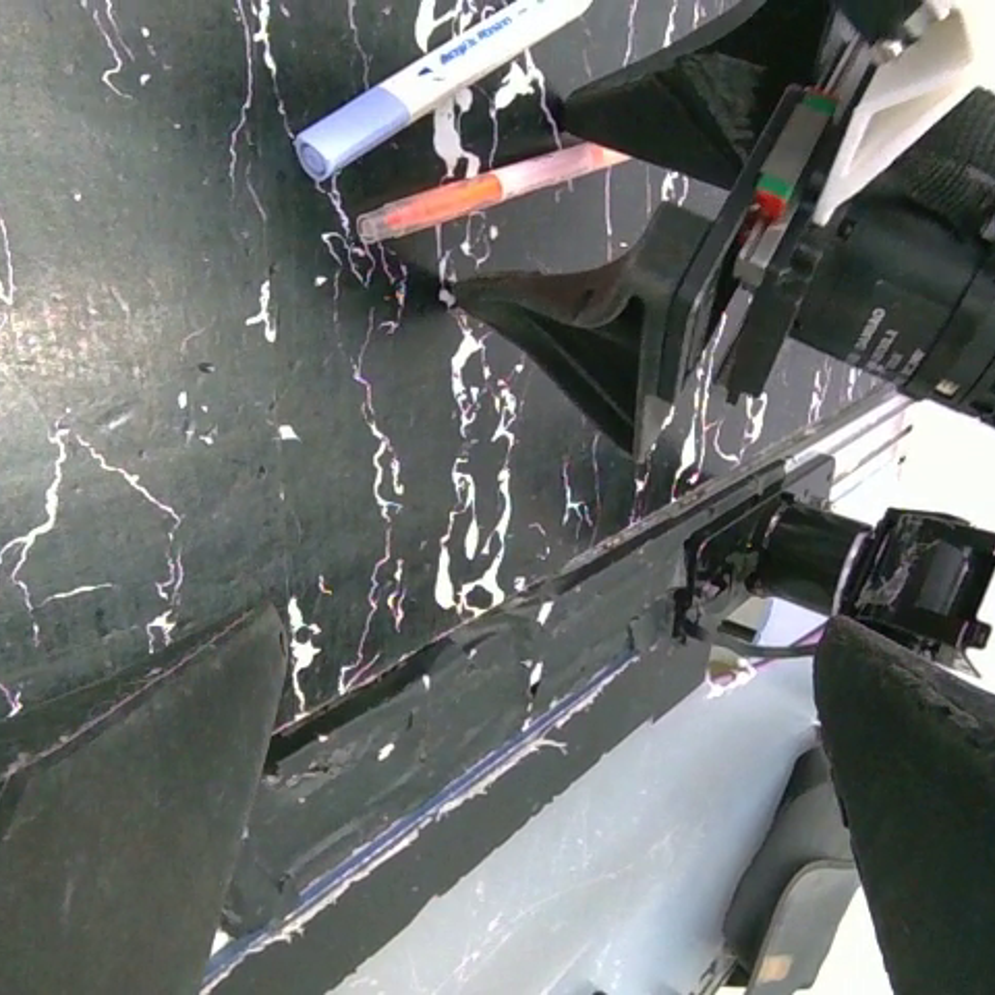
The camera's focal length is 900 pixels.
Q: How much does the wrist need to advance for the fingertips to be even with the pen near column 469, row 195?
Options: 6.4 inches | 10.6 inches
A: 6.4 inches
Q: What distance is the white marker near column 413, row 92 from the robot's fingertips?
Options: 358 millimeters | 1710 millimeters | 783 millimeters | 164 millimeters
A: 164 millimeters
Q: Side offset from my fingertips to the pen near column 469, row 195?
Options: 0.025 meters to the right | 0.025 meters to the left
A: 0.025 meters to the left
